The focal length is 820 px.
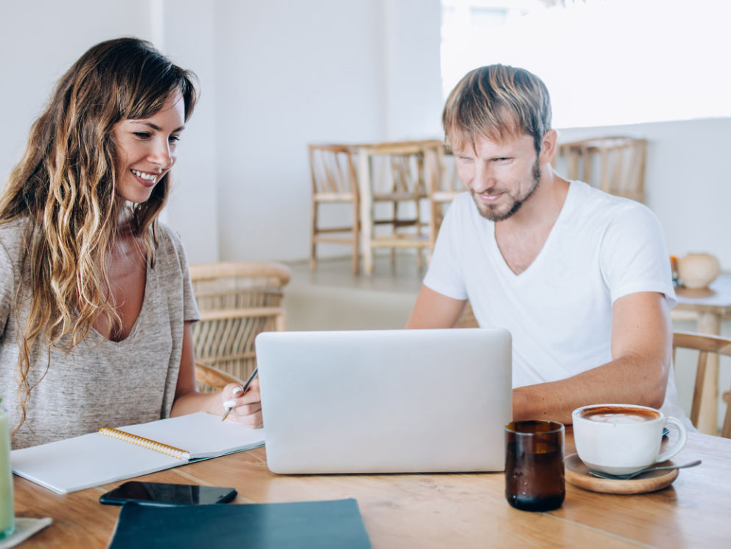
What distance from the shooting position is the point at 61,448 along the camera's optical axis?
106 centimetres

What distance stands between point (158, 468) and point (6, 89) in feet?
13.2

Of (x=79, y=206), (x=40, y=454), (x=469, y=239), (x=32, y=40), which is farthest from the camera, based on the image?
(x=32, y=40)

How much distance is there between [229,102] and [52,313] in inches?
180

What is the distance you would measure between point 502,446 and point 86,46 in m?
4.54

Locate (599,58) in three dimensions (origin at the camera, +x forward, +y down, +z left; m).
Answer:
(5.89, -1.56, -1.69)

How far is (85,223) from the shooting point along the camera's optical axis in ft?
4.24

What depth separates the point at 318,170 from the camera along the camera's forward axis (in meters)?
5.99

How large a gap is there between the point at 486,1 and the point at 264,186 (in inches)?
159

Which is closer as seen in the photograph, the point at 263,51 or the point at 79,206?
the point at 79,206

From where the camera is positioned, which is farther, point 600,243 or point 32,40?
point 32,40

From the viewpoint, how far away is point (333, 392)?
89 centimetres

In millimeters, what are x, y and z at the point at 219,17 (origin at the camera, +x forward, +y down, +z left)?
(5556, -1717, 975)

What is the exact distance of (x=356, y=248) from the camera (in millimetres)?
5067

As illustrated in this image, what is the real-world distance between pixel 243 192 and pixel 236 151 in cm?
28

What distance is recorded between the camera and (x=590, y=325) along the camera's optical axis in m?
1.44

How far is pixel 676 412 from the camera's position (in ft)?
4.46

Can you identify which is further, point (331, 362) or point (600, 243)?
point (600, 243)

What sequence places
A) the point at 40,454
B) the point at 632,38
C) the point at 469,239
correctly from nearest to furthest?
1. the point at 40,454
2. the point at 469,239
3. the point at 632,38

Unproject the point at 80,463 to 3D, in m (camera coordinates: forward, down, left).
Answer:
(0.98, 0.22, 0.33)

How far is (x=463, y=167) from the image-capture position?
1560 millimetres

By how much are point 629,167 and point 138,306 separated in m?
4.27

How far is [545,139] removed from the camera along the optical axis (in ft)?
5.15
